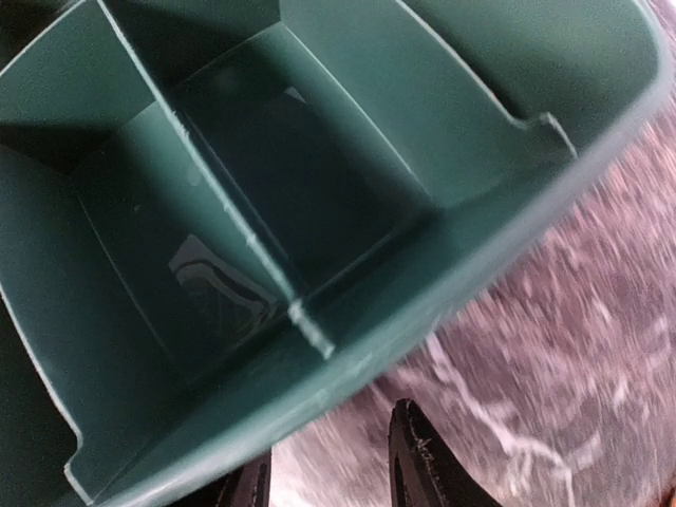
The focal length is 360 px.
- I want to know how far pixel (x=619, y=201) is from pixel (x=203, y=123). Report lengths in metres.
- 0.200 m.
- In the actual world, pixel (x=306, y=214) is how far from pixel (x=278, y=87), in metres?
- 0.056 m.
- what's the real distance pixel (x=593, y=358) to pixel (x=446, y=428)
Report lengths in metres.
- 0.079 m.
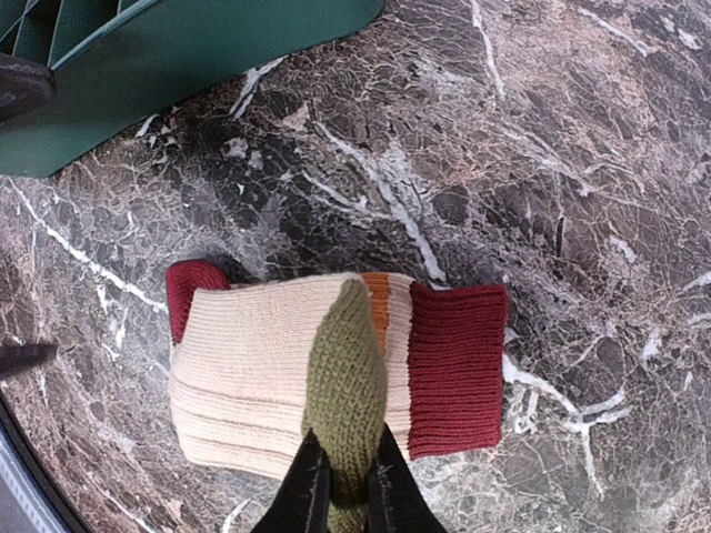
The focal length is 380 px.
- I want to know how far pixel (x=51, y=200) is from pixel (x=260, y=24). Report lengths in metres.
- 0.219 m.
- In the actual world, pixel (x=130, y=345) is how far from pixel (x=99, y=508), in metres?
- 0.161 m.
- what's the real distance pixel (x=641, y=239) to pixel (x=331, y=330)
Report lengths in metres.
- 0.147 m.
